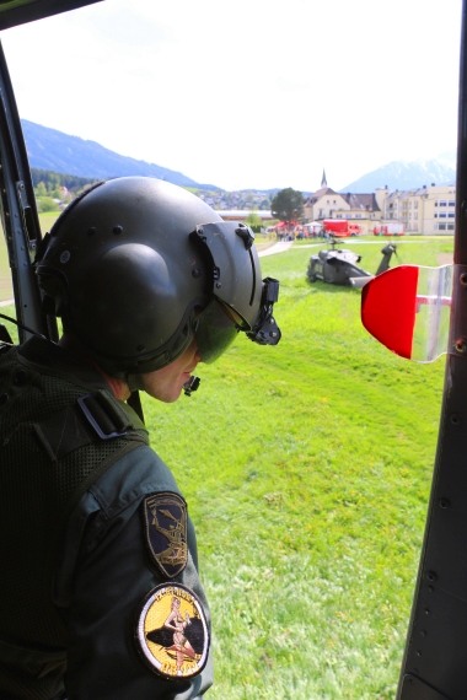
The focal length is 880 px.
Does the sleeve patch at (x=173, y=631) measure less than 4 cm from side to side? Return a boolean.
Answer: False
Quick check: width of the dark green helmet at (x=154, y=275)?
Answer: 25.5 cm
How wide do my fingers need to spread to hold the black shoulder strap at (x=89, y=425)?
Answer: 5.8 cm
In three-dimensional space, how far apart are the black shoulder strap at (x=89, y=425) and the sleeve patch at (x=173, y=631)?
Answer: 25.5 cm
